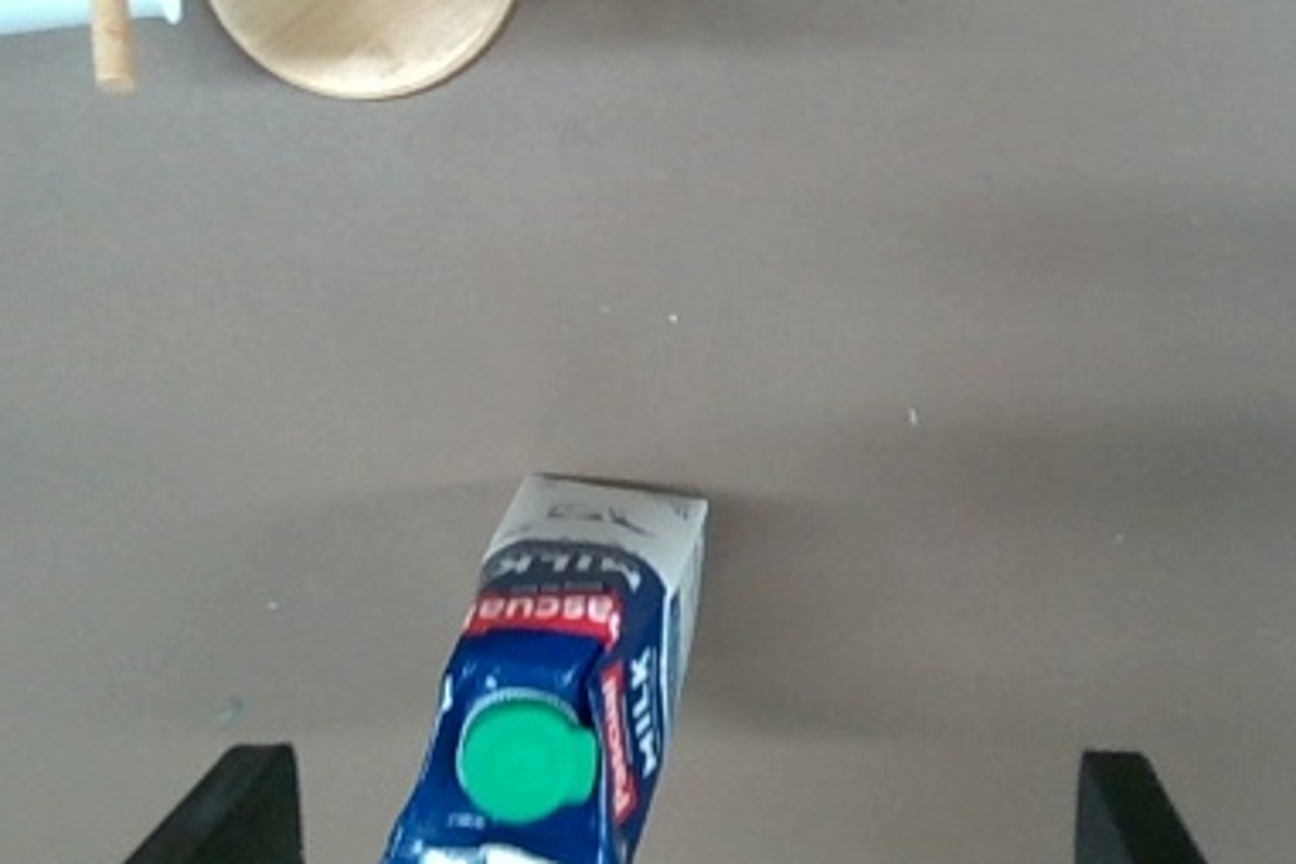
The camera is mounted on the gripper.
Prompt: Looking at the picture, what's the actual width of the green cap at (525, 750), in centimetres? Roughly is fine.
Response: about 4 centimetres

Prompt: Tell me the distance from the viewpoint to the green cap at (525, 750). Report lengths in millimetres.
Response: about 348 millimetres

